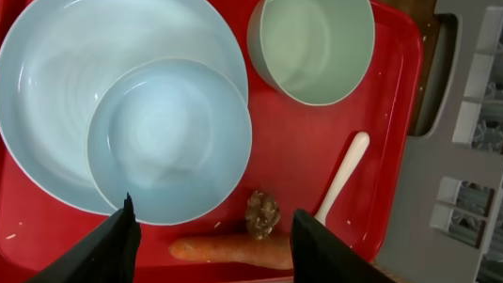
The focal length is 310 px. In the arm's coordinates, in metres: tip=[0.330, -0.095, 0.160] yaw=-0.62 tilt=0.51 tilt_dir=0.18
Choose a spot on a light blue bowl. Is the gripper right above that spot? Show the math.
Light blue bowl: pixel (169, 139)
Where the gripper would land: (138, 137)
Gap right in the picture ≈ 0.025 m
Gap up in the picture ≈ -0.003 m
Picture right, in the arm's axes = (cos(yaw), sin(yaw)) = (cos(-0.62), sin(-0.62)) = (0.814, -0.581)
Picture up, in the arm's axes = (-sin(yaw), cos(yaw)) = (0.581, 0.814)
Move = gap right × picture right + gap up × picture up = 0.025 × (0.814, -0.581) + (-0.003) × (0.581, 0.814) = (0.019, -0.017) m
Target = tip + move = (0.330, -0.095) + (0.019, -0.017) = (0.349, -0.112) m
Distance to move = √(0.019² + (-0.017)²) = 0.025 m
Lined up (within 0.02 m)? 0.025 ≥ 0.02, so no
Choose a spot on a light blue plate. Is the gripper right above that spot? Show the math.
Light blue plate: pixel (55, 69)
Where the gripper would land: (138, 137)
Gap right in the picture ≈ -0.061 m
Gap up in the picture ≈ 0.055 m
Picture right, in the arm's axes = (cos(yaw), sin(yaw)) = (cos(-0.62), sin(-0.62)) = (0.814, -0.581)
Picture up, in the arm's axes = (-sin(yaw), cos(yaw)) = (0.581, 0.814)
Move = gap right × picture right + gap up × picture up = -0.061 × (0.814, -0.581) + 0.055 × (0.581, 0.814) = (-0.018, 0.080) m
Target = tip + move = (0.330, -0.095) + (-0.018, 0.080) = (0.312, -0.015) m
Distance to move = √((-0.018)² + 0.080²) = 0.082 m
Lined up (within 0.02 m)? 0.082 ≥ 0.02, so no
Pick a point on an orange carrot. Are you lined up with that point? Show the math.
Orange carrot: pixel (229, 249)
Where the gripper would land: (138, 137)
Gap right in the picture ≈ 0.077 m
Gap up in the picture ≈ -0.105 m
Picture right, in the arm's axes = (cos(yaw), sin(yaw)) = (cos(-0.62), sin(-0.62)) = (0.814, -0.581)
Picture up, in the arm's axes = (-sin(yaw), cos(yaw)) = (0.581, 0.814)
Move = gap right × picture right + gap up × picture up = 0.077 × (0.814, -0.581) + (-0.105) × (0.581, 0.814) = (0.002, -0.130) m
Target = tip + move = (0.330, -0.095) + (0.002, -0.130) = (0.332, -0.225) m
Distance to move = √(0.002² + (-0.130)²) = 0.130 m
Lined up (within 0.02 m)? 0.130 ≥ 0.02, so no
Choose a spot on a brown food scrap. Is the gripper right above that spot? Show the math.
Brown food scrap: pixel (263, 214)
Where the gripper would land: (138, 137)
Gap right in the picture ≈ 0.112 m
Gap up in the picture ≈ -0.077 m
Picture right, in the arm's axes = (cos(yaw), sin(yaw)) = (cos(-0.62), sin(-0.62)) = (0.814, -0.581)
Picture up, in the arm's axes = (-sin(yaw), cos(yaw)) = (0.581, 0.814)
Move = gap right × picture right + gap up × picture up = 0.112 × (0.814, -0.581) + (-0.077) × (0.581, 0.814) = (0.046, -0.128) m
Target = tip + move = (0.330, -0.095) + (0.046, -0.128) = (0.376, -0.223) m
Distance to move = √(0.046² + (-0.128)²) = 0.136 m
Lined up (within 0.02 m)? 0.136 ≥ 0.02, so no
